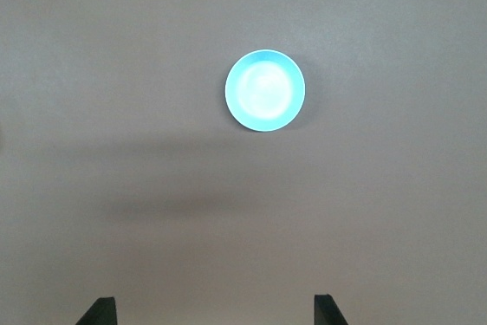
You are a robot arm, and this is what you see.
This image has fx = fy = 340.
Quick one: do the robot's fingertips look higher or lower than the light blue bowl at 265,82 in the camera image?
lower
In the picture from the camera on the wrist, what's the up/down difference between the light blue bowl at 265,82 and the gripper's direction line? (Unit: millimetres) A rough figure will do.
169 up
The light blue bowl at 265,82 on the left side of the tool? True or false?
false
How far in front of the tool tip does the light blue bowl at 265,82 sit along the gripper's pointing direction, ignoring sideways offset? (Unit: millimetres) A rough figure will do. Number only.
391
